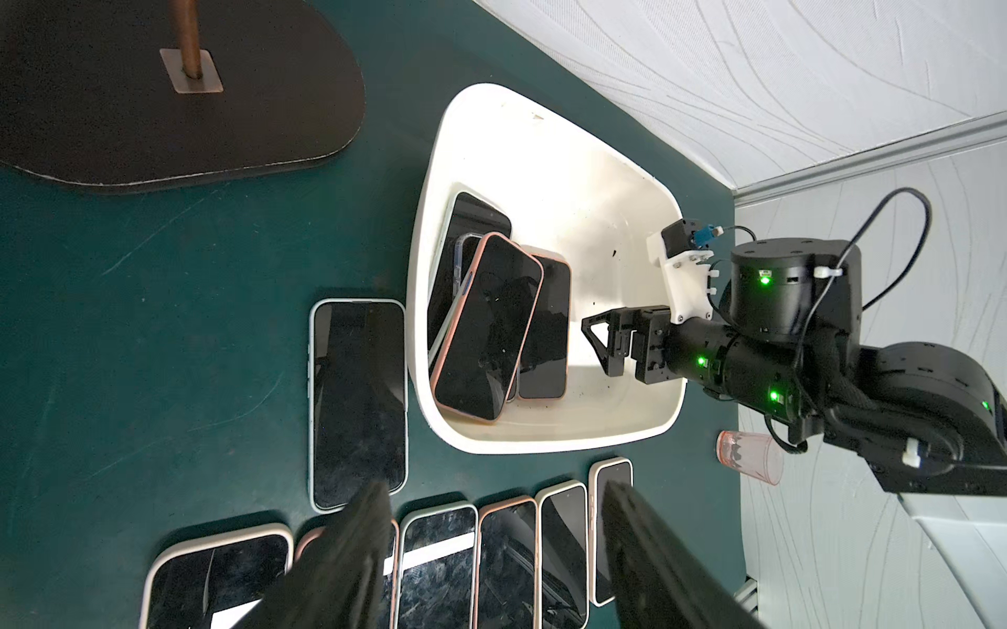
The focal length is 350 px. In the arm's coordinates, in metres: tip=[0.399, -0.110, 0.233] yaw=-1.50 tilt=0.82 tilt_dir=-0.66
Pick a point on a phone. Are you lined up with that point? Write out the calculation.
Phone: at (358, 440)
Where the gripper would land if lowered vertically: (334, 403)
Offset right in the image ~ 0.018 m
Offset up in the image ~ -0.028 m
Image right, in the arm's axes = (cos(yaw), sin(yaw)) = (cos(-1.50), sin(-1.50)) = (0.071, -0.997)
Image up, in the arm's axes = (-sin(yaw), cos(yaw)) = (0.997, 0.071)
Move = offset right * image right + offset up * image up = 0.018 * (0.071, -0.997) + (-0.028) * (0.997, 0.071) = (-0.027, -0.020) m
Goal = tip + move = (0.399, -0.110) + (-0.027, -0.020) = (0.372, -0.130) m
Distance to move = sqrt((-0.027)**2 + (-0.020)**2) = 0.034 m
Lined up (within 0.02 m)? 0.034 >= 0.02, so no
